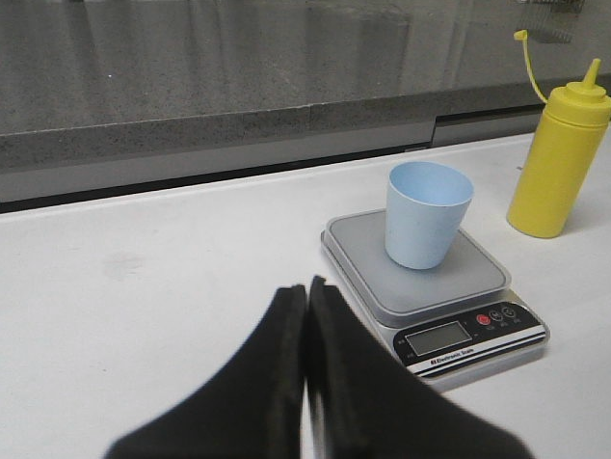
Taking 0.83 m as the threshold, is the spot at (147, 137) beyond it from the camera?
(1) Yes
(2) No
2
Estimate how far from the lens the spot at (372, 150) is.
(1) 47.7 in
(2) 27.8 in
2
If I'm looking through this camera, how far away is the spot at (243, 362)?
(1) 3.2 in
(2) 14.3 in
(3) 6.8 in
1
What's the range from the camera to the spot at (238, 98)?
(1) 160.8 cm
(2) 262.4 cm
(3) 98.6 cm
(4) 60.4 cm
4
